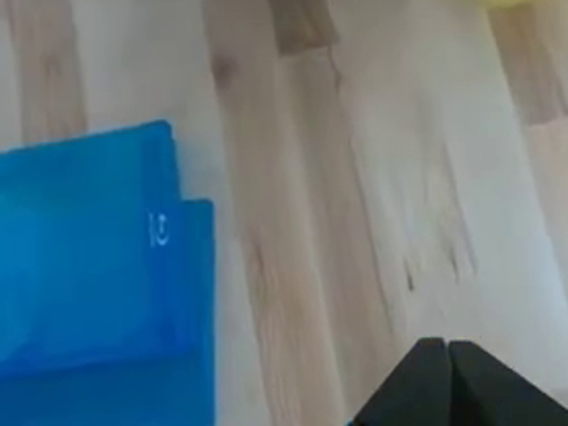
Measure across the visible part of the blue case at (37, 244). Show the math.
Real size ≈ 13.5 cm
Opposite edges: (24, 150), (56, 370)
Apparent size = √((56 - 24)² + (370 - 150)²) = 222 px
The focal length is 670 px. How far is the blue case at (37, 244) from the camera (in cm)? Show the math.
Distance from the camera = focal length × real size / apparent size = 670 × 13.5 / 222 = 40.7 cm
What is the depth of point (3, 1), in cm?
45.7
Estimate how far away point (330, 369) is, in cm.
37.7
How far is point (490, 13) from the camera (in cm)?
40.3
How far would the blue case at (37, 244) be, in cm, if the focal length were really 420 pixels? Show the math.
Distance from the camera = focal length × real size / apparent size = 420 × 13.5 / 222 = 25.5 cm
